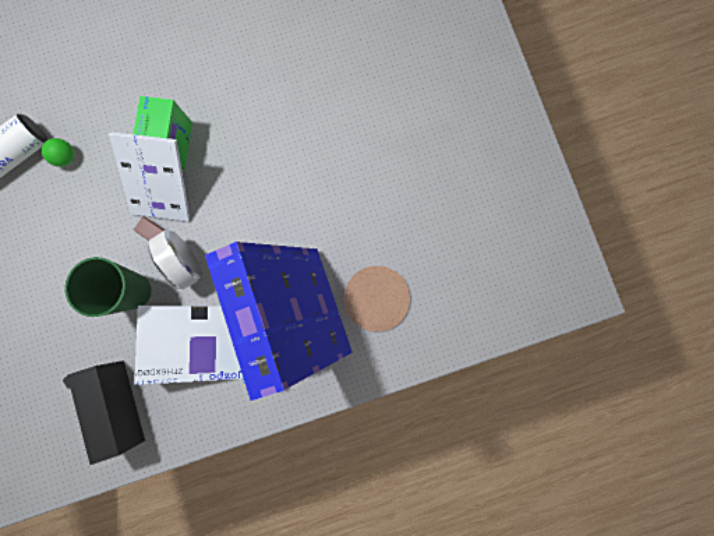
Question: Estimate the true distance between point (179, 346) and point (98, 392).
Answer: 115 mm

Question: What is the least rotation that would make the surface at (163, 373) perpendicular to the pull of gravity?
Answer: 26°

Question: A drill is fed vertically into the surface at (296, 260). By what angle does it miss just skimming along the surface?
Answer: 18°

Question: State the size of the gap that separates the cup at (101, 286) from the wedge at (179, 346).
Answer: 10 mm

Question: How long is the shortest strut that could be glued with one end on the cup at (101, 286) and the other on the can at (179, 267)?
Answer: 36 mm

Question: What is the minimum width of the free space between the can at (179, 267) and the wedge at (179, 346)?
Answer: 24 mm

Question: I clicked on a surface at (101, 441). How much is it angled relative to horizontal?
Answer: 0°

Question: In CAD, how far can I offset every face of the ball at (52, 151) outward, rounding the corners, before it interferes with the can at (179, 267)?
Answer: 193 mm

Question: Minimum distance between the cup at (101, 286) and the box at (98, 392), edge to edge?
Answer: 68 mm

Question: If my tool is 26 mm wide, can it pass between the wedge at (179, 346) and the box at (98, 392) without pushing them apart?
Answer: yep

